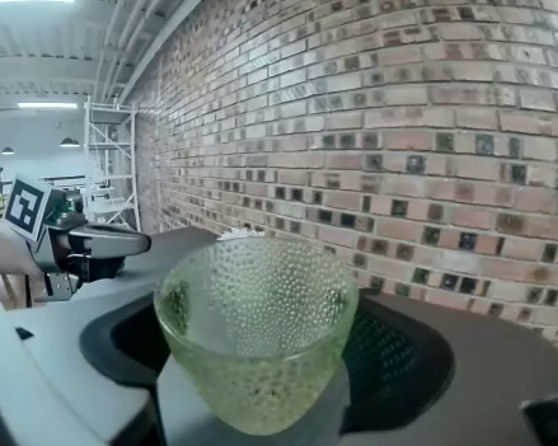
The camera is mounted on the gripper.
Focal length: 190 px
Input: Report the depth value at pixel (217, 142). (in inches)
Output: 35.1 inches
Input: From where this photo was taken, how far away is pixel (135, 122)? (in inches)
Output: 73.2 inches
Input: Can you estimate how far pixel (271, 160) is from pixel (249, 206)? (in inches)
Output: 9.3 inches
